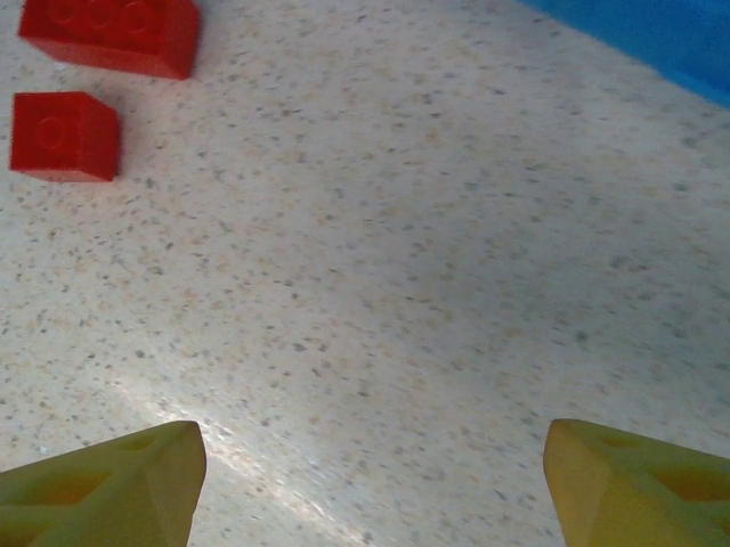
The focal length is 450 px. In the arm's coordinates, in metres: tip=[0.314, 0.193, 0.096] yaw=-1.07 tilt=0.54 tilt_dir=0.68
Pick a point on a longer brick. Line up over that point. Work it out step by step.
Longer brick: at (113, 32)
Going straight down, the gripper lands at: (395, 379)
Offset right in the picture: about -0.107 m
Offset up in the picture: about 0.138 m
Picture right, in the arm's axes = (cos(yaw), sin(yaw)) = (cos(-1.07), sin(-1.07)) = (0.480, -0.877)
Picture up, in the arm's axes = (-sin(yaw), cos(yaw)) = (0.877, 0.480)
Move = offset right * picture right + offset up * picture up = -0.107 * (0.480, -0.877) + 0.138 * (0.877, 0.480) = (0.070, 0.160) m
Goal = tip + move = (0.314, 0.193) + (0.070, 0.160) = (0.384, 0.353) m
Length of the move = sqrt(0.070^2 + 0.160^2) = 0.175 m
Lined up to begin with (within 0.02 m)? 0.175 >= 0.02, so no
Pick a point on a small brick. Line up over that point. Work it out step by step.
Small brick: at (64, 136)
Going straight down, the gripper lands at: (395, 379)
Offset right in the picture: about -0.128 m
Offset up in the picture: about 0.097 m
Picture right, in the arm's axes = (cos(yaw), sin(yaw)) = (cos(-1.07), sin(-1.07)) = (0.480, -0.877)
Picture up, in the arm's axes = (-sin(yaw), cos(yaw)) = (0.877, 0.480)
Move = offset right * picture right + offset up * picture up = -0.128 * (0.480, -0.877) + 0.097 * (0.877, 0.480) = (0.024, 0.159) m
Goal = tip + move = (0.314, 0.193) + (0.024, 0.159) = (0.338, 0.352) m
Length of the move = sqrt(0.024^2 + 0.159^2) = 0.161 m
Lined up to begin with (within 0.02 m)? 0.161 >= 0.02, so no
